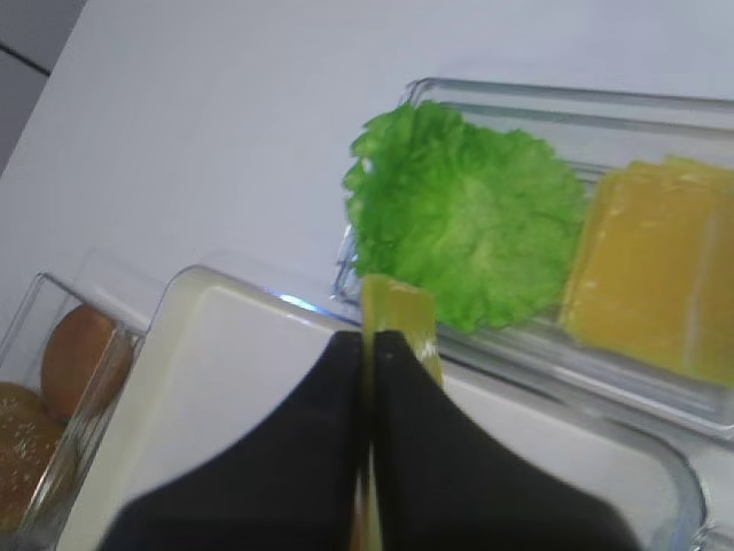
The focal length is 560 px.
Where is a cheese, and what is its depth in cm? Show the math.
Pixel: (648, 299)
Endpoints: (645, 361), (685, 159)
Span in the image = √((685 − 645)² + (361 − 159)²) = 206 px
Actual span ≈ 9.6 cm
Distance from the camera = focal length × actual span / span in the image = 560 × 9.6 / 206 = 26.1 cm
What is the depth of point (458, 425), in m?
0.079
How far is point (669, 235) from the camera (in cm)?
24.9
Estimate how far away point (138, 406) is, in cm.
42.6
